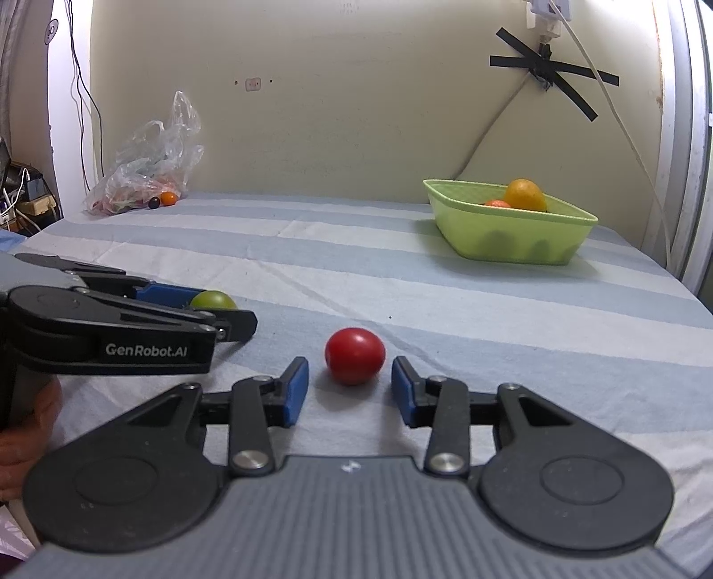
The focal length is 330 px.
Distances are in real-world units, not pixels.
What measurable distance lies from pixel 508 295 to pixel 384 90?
39.8cm

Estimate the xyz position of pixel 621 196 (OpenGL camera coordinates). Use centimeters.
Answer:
(46.5, 15.5, -41.0)

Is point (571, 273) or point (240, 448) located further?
point (571, 273)

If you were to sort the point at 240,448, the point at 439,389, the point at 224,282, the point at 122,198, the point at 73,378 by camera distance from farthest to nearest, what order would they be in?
the point at 122,198, the point at 224,282, the point at 73,378, the point at 439,389, the point at 240,448

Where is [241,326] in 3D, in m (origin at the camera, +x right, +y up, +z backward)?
(-0.060, -0.022, -0.180)

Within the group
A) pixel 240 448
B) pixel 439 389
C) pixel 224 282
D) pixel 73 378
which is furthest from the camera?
pixel 224 282

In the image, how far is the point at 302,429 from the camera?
139 millimetres

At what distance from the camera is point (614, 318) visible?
0.647ft

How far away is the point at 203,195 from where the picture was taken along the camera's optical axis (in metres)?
0.601

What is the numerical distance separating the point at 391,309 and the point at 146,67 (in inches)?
30.68

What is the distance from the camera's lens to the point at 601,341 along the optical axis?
17.6cm

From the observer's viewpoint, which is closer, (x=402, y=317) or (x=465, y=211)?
(x=402, y=317)

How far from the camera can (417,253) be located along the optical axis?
305 mm

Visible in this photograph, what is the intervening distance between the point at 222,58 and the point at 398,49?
335 millimetres

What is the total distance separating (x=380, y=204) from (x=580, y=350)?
39.3 cm

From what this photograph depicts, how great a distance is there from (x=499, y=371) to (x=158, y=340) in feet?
0.535

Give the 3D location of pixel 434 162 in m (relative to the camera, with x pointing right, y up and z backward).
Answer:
(0.137, 0.201, -0.497)

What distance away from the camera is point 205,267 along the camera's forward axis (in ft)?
0.940

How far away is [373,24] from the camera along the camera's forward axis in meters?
0.409

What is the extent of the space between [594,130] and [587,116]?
0.97 inches

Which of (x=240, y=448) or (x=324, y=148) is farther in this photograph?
(x=324, y=148)

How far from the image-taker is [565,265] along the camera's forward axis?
0.283 meters

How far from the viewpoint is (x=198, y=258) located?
306 mm
